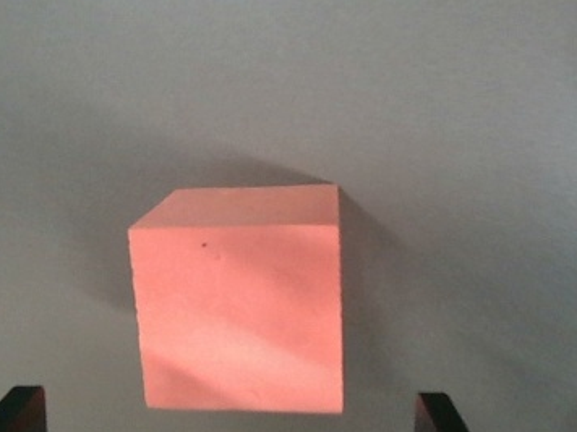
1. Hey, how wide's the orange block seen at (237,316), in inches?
Something like 2.4 inches.
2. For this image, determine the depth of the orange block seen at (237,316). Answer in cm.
Roughly 18.6 centimetres from the viewpoint.
